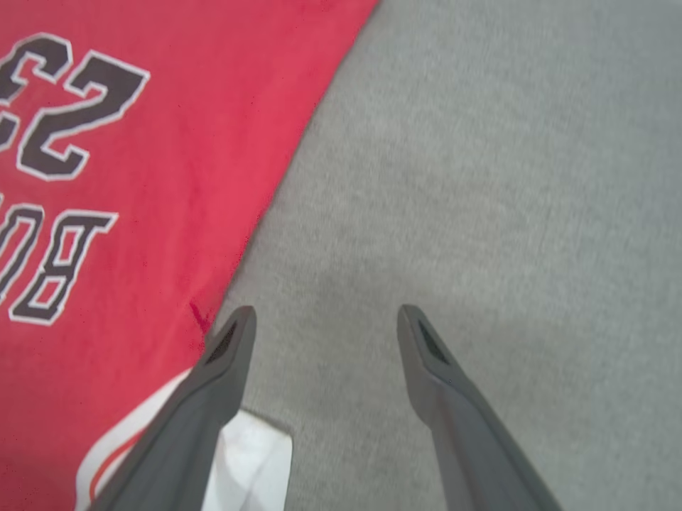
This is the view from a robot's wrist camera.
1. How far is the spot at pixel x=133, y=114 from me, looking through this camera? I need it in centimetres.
19.1 centimetres.
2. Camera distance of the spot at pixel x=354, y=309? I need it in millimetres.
171 millimetres from the camera.
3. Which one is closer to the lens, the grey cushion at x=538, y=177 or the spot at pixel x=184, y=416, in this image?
The spot at pixel x=184, y=416, it seems.
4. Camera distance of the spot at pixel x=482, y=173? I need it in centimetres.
Approximately 19.3 centimetres.
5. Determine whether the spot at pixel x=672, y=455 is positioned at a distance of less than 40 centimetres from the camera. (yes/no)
Yes.
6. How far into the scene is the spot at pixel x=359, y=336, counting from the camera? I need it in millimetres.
Roughly 168 millimetres.
